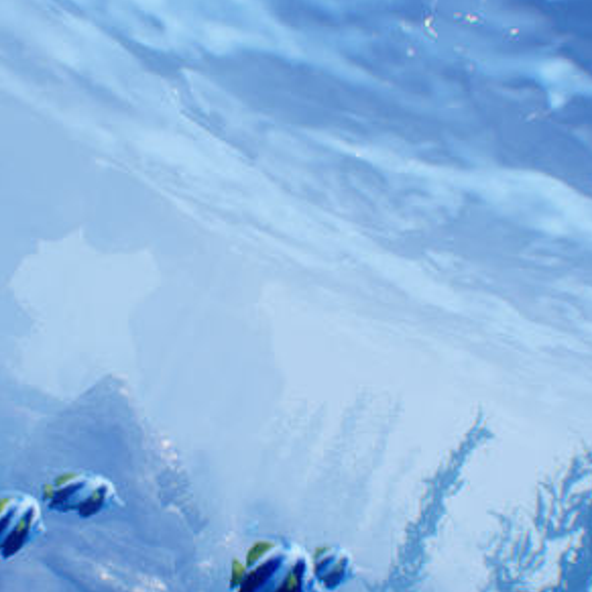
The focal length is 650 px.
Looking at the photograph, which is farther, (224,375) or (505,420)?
(505,420)

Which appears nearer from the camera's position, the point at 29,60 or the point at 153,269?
the point at 29,60

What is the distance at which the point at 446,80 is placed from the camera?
42.8ft

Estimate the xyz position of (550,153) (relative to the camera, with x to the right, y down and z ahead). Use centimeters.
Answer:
(490, -278, 1419)

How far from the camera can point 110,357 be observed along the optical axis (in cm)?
6048

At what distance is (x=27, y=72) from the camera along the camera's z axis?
22351 millimetres

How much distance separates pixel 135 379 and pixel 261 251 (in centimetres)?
2985

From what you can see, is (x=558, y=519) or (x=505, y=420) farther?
(x=505, y=420)

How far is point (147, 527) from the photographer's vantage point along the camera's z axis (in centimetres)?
1420

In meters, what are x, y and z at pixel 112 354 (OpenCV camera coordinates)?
(-18.92, 6.10, 63.95)

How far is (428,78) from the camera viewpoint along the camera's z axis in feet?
43.3

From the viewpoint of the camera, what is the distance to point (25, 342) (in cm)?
5260

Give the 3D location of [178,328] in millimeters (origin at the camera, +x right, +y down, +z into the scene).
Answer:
(-7405, 2059, 39014)

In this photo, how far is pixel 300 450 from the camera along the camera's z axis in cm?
3517

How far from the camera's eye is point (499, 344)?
1305 inches

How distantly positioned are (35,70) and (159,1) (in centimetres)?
978

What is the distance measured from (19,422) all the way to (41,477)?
26.9ft

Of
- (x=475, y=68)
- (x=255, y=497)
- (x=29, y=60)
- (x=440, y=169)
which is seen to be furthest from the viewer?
(x=255, y=497)

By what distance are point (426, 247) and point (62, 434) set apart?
45.1 ft

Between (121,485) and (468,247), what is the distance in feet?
42.6

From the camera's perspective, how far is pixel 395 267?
27.3m

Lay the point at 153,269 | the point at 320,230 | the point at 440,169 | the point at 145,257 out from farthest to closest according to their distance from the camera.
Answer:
1. the point at 153,269
2. the point at 145,257
3. the point at 320,230
4. the point at 440,169

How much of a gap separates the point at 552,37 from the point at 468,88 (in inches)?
88.9
